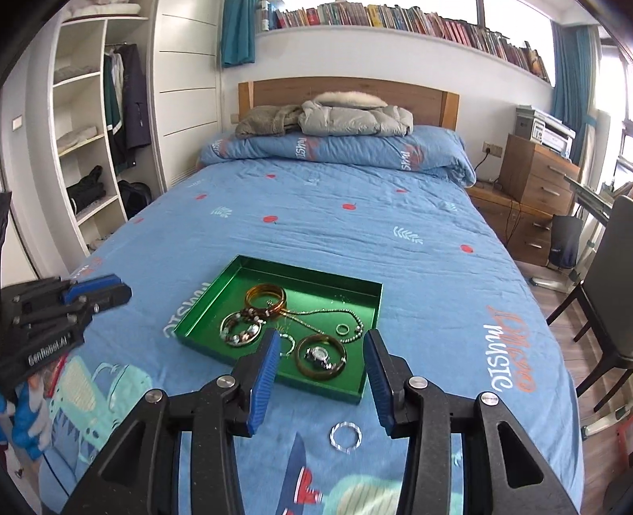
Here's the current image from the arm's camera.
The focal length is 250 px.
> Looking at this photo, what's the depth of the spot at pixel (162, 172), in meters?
1.295
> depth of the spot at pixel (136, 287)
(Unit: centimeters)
46.1
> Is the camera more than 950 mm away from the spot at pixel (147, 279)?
Nope
